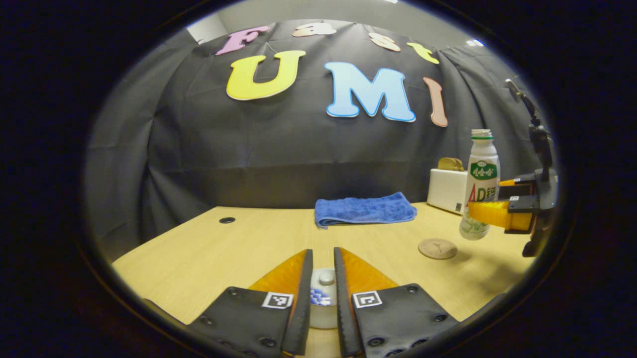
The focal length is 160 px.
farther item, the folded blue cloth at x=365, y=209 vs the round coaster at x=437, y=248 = folded blue cloth
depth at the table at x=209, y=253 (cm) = 26.1
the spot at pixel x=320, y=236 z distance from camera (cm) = 39.9
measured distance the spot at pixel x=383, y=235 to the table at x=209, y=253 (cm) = 43.4
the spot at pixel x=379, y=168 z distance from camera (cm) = 60.4
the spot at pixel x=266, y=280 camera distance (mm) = 82
